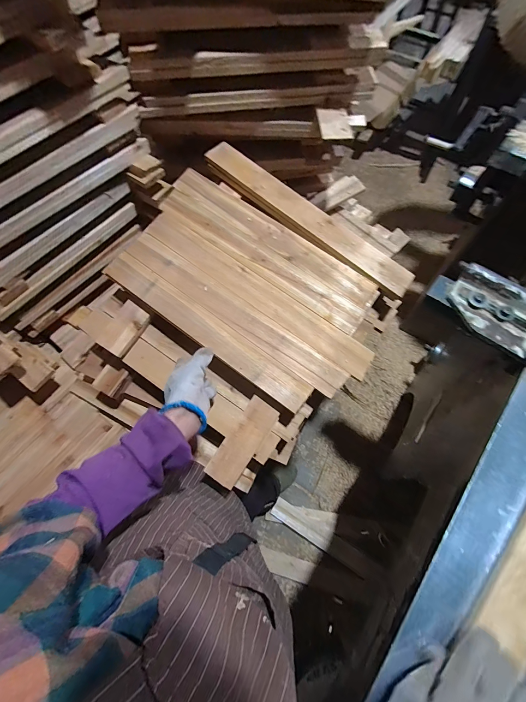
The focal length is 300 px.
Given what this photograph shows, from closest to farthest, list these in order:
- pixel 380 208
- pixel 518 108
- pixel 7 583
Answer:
pixel 7 583 → pixel 518 108 → pixel 380 208

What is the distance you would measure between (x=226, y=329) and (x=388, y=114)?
176.7 centimetres

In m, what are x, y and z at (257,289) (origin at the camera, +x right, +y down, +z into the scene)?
(-0.011, -0.124, 0.608)

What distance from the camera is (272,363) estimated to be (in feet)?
1.863

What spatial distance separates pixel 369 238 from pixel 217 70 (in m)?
0.565

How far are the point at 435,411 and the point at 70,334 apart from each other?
954 mm

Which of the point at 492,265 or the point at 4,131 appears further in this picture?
the point at 492,265

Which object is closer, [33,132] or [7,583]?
[7,583]

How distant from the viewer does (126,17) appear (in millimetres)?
525

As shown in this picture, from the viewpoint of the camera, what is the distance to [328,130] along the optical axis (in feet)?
2.025

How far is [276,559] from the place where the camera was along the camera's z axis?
3.473 feet

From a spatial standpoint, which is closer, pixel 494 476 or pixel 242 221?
pixel 494 476

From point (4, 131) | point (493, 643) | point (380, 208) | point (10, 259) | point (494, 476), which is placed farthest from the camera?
point (380, 208)

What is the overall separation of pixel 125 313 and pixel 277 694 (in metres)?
0.608

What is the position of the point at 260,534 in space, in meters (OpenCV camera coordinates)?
(-0.009, 0.658, 1.091)

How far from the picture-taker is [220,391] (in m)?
0.612

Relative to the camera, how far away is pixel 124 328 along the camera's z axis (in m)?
0.627

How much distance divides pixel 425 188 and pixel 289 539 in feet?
6.310

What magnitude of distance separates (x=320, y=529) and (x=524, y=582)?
0.819 meters

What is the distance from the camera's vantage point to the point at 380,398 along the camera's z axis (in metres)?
1.272

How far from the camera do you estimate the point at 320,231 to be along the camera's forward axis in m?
0.626

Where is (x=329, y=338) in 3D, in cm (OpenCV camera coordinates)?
(12.6, -2.4, 57.8)

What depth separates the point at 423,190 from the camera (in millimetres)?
1746
